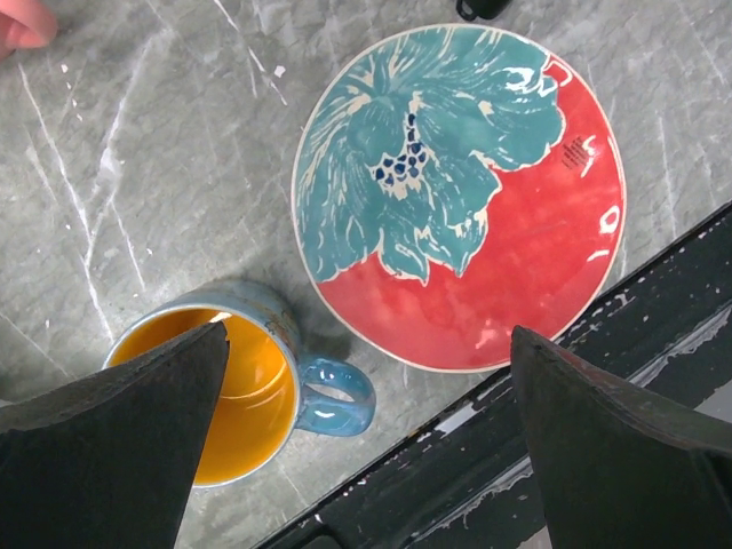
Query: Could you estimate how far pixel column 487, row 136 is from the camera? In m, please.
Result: about 0.320 metres
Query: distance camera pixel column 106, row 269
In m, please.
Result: about 0.318 metres
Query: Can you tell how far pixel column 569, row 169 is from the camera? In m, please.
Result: about 0.323 metres
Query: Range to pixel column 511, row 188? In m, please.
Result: about 0.324 metres
